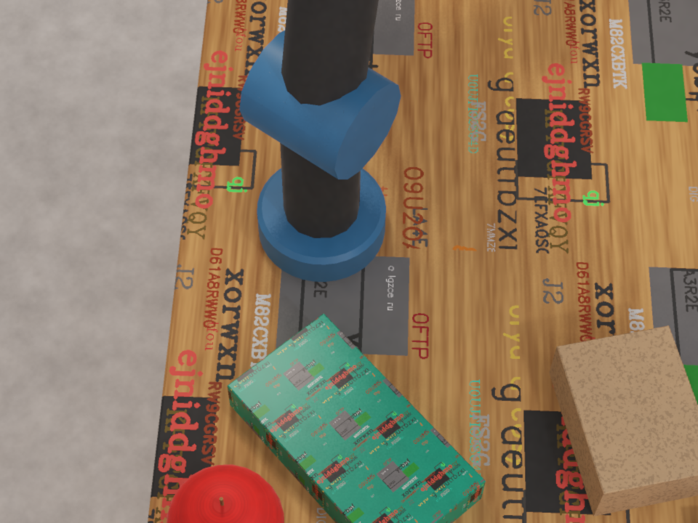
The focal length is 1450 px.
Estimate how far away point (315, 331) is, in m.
1.087
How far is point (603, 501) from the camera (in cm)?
102.8
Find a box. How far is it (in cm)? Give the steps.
Location: (629, 418)
Edge pixels: (613, 336), (646, 504)
Size in pixels = sqrt((646 - 613)**2 + (504 - 336)**2) = 171 px
Real size ~ 12.5 cm
Depth = focal length * real size / size in pixels = 1450 * 12.5 / 171 = 106.0 cm
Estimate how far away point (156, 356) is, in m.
2.123
